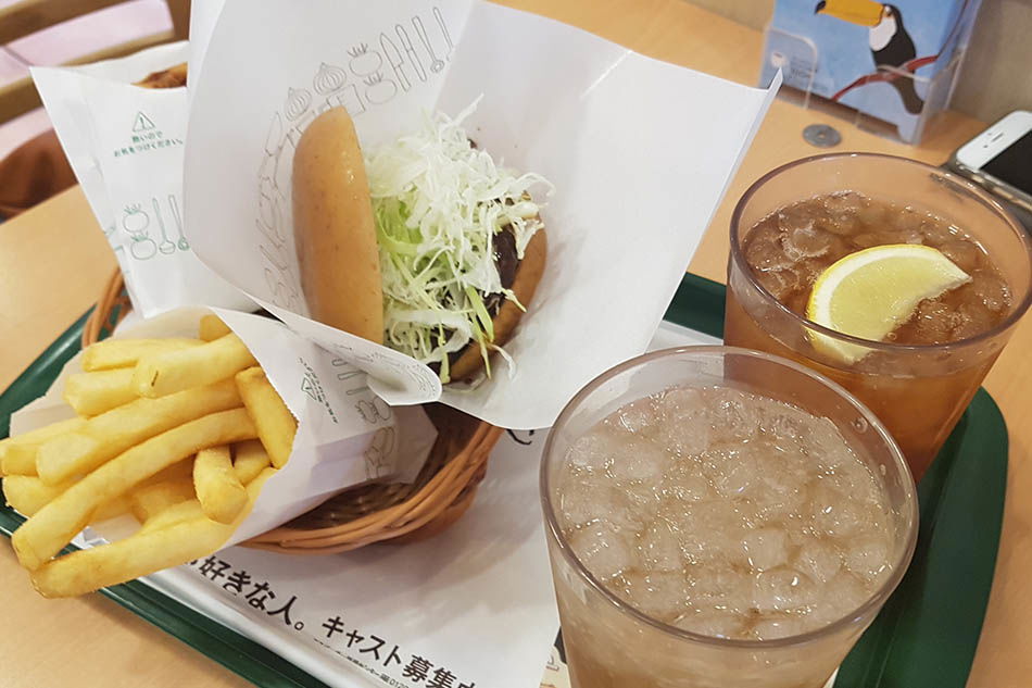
The segment joining the shredded cabbage at pixel (443, 236) and the white paper fry sleeve at pixel (317, 405) has a length of 0.09 metres.
The depth of the burger is 0.53 metres.
From the burger at pixel (416, 240) to the wicker basket at pixel (376, 499) it is 0.10 metres.
In this image, the depth of the surface at (680, 95) is roughly 0.53 metres.
The depth of the shredded cabbage is 0.52 metres.
In the real scene, the french fry at pixel (122, 479) and the lemon wedge at pixel (876, 294) are separated by 0.25 metres, point to point.
